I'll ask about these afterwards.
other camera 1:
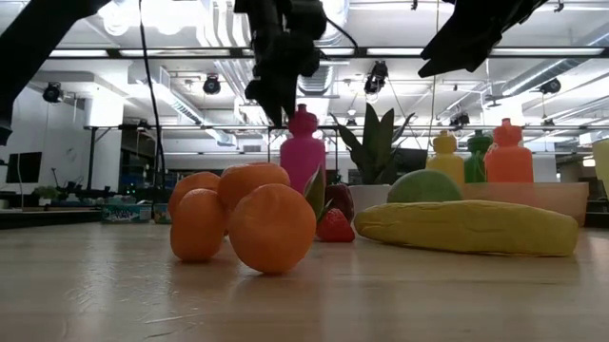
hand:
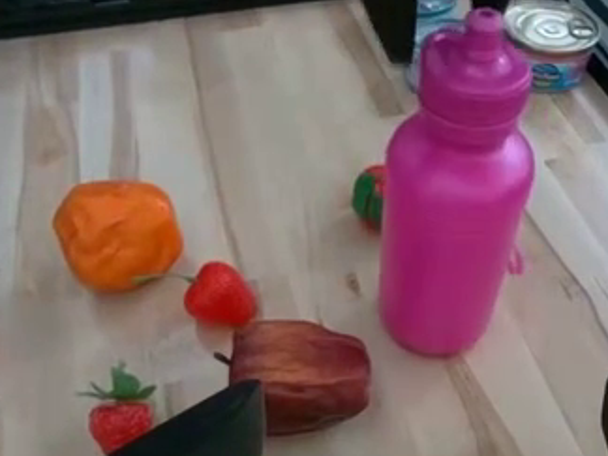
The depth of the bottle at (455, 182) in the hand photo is 26.9 centimeters.
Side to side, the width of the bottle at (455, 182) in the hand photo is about 6.9 centimeters.
